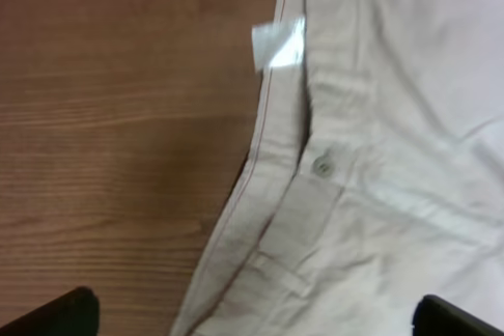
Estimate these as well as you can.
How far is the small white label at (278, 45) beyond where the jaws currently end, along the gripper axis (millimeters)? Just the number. 233
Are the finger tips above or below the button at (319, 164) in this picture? below
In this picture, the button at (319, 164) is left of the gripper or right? right
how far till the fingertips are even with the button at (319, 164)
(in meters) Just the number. 0.194
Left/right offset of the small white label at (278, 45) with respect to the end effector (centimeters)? 1.7 right
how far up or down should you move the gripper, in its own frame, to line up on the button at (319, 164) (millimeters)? 36 down
